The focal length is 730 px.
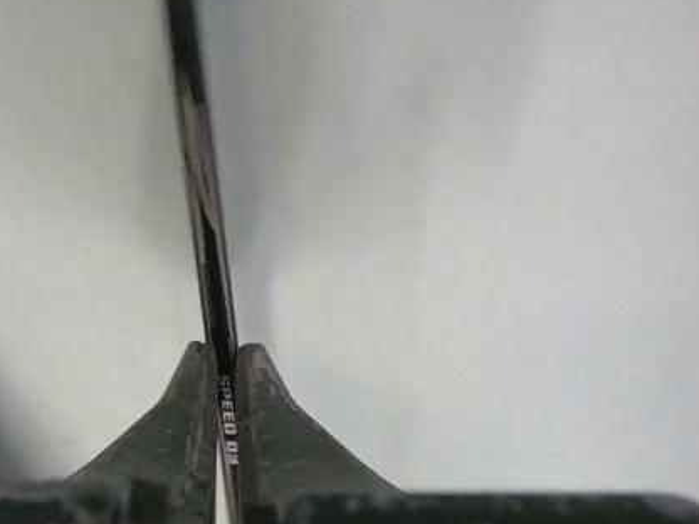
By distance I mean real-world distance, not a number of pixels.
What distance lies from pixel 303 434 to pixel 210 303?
0.07m

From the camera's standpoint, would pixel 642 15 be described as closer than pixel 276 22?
No

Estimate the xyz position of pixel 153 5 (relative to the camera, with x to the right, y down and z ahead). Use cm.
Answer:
(-4.2, -5.6, 15.3)

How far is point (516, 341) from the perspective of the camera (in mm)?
187

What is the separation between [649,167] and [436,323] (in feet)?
0.21

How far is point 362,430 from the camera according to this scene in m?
0.18

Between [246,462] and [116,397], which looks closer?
[246,462]

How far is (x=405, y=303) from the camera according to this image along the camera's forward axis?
17.8cm

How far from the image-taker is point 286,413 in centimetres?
10.3

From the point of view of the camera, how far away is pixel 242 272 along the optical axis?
0.17 metres

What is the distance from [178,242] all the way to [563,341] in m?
0.10

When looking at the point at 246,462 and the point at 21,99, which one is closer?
the point at 246,462

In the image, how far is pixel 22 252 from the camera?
0.15 metres

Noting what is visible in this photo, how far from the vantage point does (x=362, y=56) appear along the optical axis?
166 millimetres

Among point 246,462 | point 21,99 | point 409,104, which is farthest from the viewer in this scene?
point 409,104

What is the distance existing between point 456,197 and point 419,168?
0.45 inches

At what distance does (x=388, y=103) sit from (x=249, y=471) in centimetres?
10.7

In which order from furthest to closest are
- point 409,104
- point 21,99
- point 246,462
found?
point 409,104, point 21,99, point 246,462

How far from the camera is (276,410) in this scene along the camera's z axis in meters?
0.10

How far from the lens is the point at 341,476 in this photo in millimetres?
82

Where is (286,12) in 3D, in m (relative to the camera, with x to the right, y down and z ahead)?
(-0.014, -0.055, 0.160)

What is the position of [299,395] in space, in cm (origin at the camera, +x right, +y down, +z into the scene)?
(-1.3, 3.2, 17.5)

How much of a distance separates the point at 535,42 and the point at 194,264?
0.09 meters
